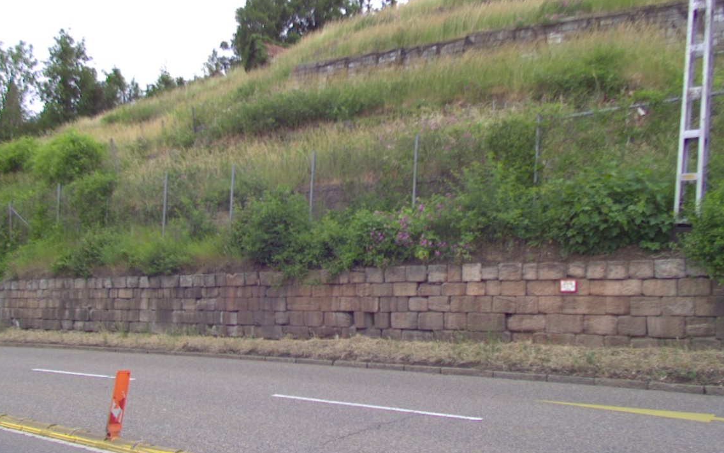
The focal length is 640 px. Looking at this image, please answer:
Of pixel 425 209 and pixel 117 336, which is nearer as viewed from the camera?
pixel 425 209

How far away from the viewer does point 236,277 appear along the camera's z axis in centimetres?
1404

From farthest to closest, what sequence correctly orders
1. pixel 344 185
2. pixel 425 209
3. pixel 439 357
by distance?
1. pixel 344 185
2. pixel 425 209
3. pixel 439 357

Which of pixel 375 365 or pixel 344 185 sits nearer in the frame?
pixel 375 365

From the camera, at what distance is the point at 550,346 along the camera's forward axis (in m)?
10.6

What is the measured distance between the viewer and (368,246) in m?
12.4

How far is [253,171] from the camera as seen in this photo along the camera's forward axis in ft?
60.5

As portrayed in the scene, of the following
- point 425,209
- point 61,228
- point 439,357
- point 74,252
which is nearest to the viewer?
point 439,357

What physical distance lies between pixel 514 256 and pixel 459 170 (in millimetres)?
3572

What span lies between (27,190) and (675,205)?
76.0 feet

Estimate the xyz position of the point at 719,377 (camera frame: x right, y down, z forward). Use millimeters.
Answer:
(4675, 1953, 8832)

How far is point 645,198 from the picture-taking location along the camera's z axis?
34.6 feet

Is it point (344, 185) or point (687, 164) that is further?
point (344, 185)

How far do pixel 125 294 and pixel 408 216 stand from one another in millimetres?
8056

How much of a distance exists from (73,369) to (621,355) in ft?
33.2

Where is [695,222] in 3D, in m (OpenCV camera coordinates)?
(4.79, -0.03, 9.89)

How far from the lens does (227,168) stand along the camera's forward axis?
18.7 m

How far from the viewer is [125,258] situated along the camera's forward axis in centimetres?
1647

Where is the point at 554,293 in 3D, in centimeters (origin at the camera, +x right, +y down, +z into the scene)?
(310, 107, 1071)

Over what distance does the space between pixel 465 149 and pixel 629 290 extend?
514 cm

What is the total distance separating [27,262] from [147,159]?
23.2 feet

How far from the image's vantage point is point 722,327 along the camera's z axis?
9395 mm

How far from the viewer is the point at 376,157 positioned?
46.1ft
